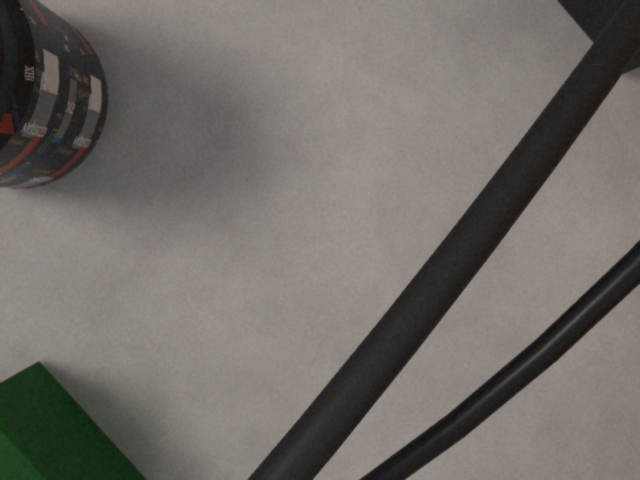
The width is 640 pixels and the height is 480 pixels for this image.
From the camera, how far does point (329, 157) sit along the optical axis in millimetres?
357

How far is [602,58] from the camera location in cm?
18.6

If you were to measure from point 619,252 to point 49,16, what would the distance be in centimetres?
27.2

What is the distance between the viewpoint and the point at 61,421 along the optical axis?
0.335m

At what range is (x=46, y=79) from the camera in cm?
27.2

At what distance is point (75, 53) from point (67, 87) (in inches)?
0.89

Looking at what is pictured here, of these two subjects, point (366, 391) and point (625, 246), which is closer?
point (366, 391)

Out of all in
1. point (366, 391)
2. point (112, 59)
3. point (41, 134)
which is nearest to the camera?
point (366, 391)

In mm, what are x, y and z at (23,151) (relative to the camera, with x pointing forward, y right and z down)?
(281, -110, -33)

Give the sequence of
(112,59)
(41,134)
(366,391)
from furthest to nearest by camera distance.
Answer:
(112,59)
(41,134)
(366,391)

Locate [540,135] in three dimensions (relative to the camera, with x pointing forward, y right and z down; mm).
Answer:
(177, 51, -24)

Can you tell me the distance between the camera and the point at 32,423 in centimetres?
31.4

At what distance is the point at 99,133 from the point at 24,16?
9.2 centimetres

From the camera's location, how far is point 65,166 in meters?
0.337

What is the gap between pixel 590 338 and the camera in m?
0.361

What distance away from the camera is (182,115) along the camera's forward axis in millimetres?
356

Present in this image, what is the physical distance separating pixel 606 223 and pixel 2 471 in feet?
0.935

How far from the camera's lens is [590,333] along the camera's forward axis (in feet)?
1.185

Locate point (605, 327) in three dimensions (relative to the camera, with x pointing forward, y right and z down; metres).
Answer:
(0.361, 0.136, 0.042)

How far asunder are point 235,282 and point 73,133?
10.0 cm

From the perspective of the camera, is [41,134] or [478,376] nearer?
[41,134]

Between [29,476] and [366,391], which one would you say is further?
[29,476]

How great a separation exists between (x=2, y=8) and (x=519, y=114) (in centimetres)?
22.6
